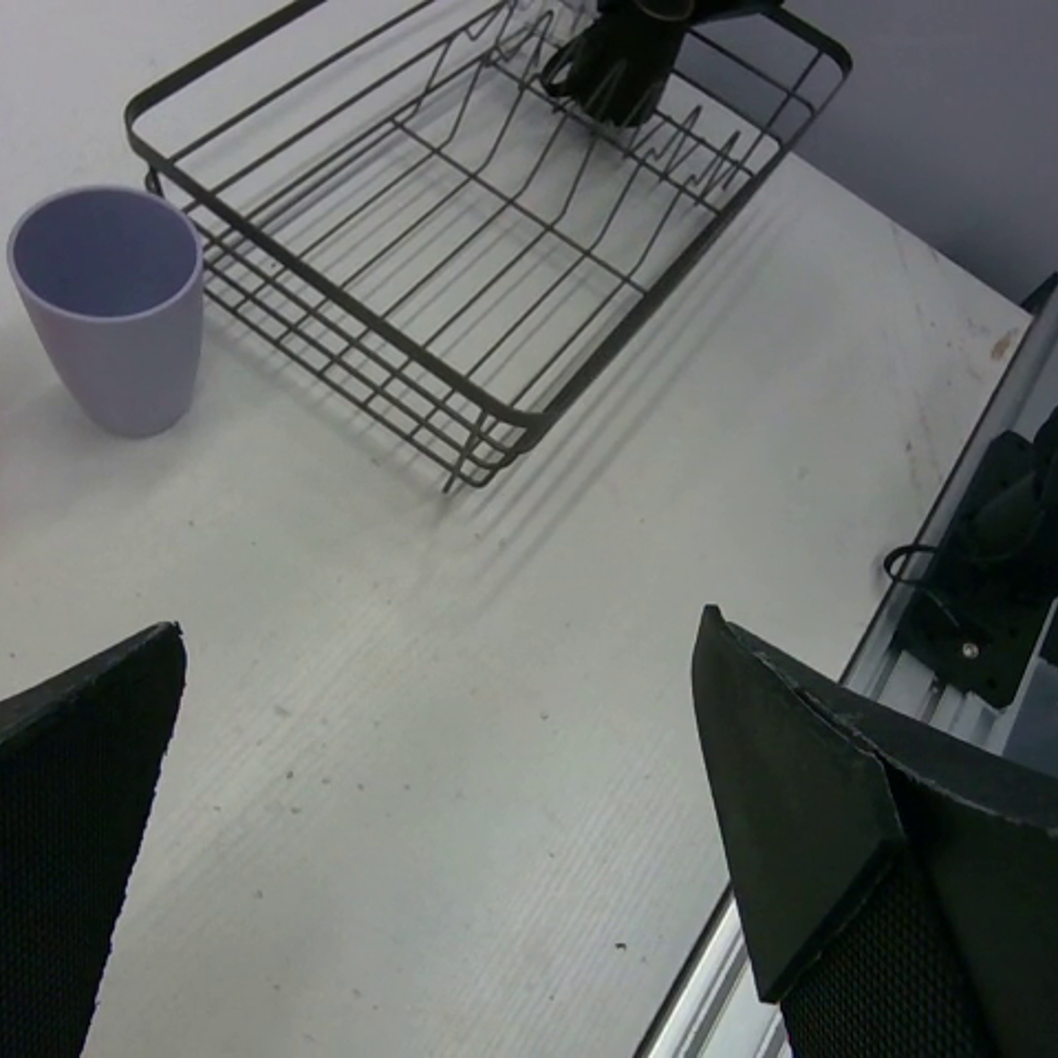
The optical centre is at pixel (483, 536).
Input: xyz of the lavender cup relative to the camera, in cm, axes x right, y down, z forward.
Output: (-17.8, -13.0, 40.0)
